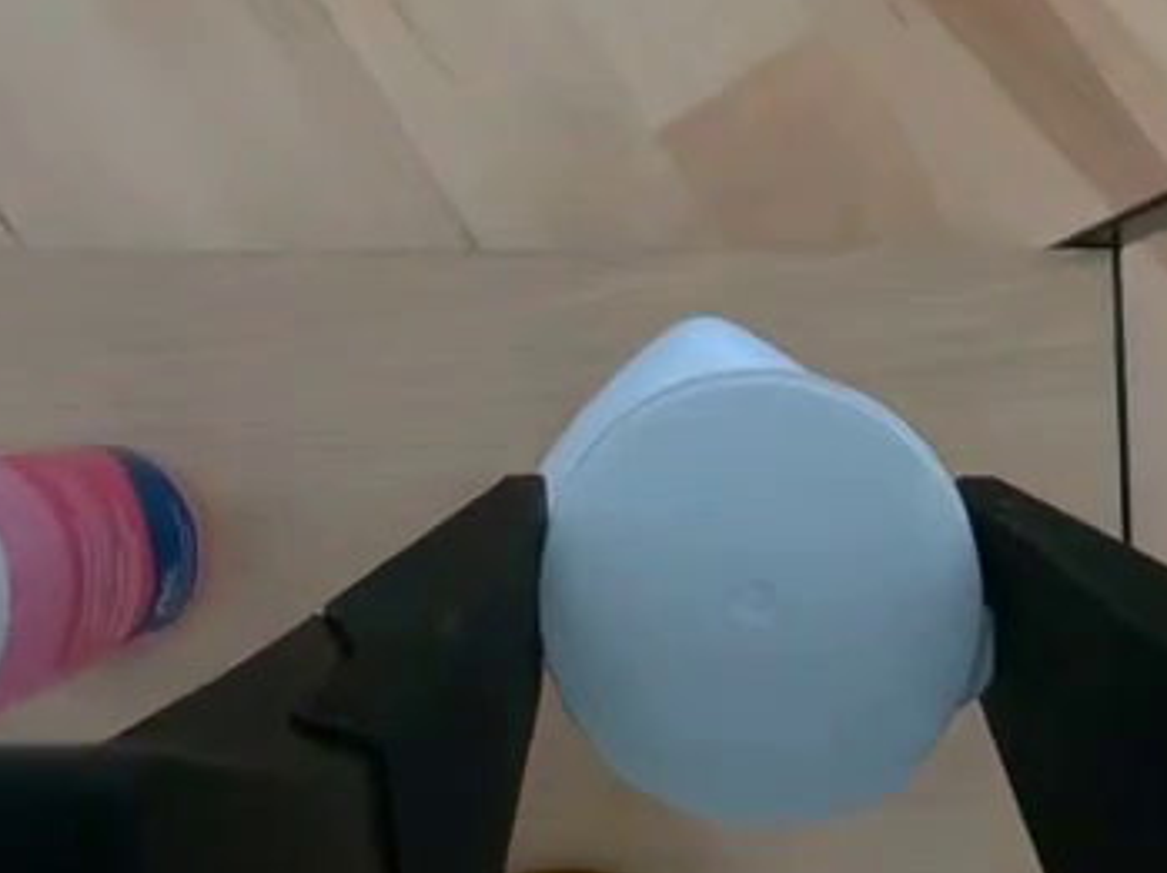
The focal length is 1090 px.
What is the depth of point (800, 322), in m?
0.195
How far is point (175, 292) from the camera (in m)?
0.196
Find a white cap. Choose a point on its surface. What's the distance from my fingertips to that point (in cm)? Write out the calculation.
Where the fingertips would meet: pixel (766, 518), depth ≈ 10.9 cm
White cap: pixel (760, 563), depth ≈ 9.8 cm
Forward = object depth − fingertip depth = 9.8 − 10.9 = -1.1 cm
Right of the fingertips ≈ -0.2 cm
Down from the fingertips ≈ 0.2 cm
Distance = √(forward² + right² + down²) = √((-1.1)² + (-0.2)² + 0.2²) = 1.1 cm
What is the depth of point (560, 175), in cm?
24.5
